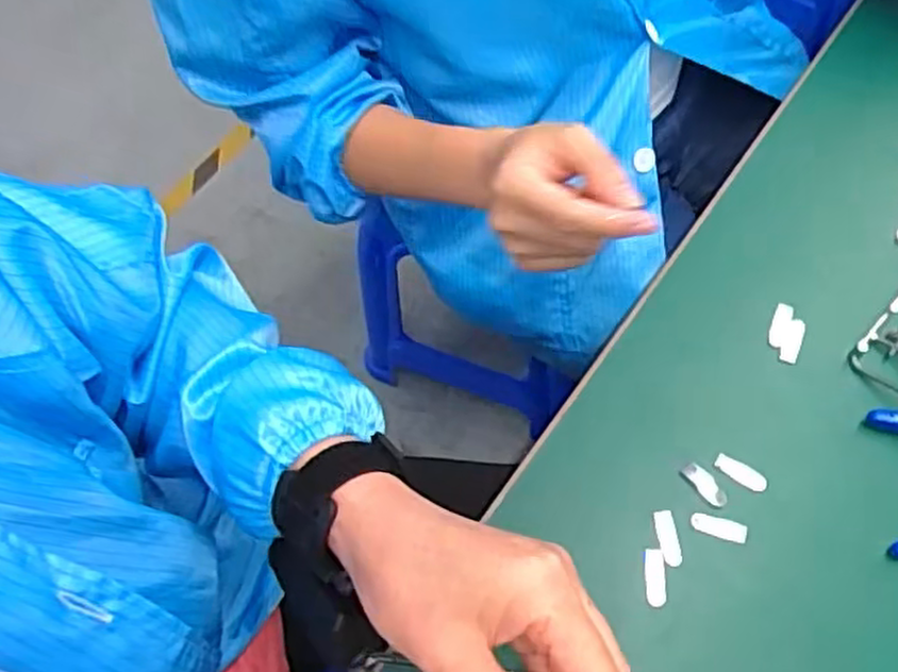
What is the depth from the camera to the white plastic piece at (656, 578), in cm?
39.7
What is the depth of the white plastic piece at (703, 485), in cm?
41.7
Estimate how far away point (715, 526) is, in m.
0.406
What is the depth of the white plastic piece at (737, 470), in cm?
41.9
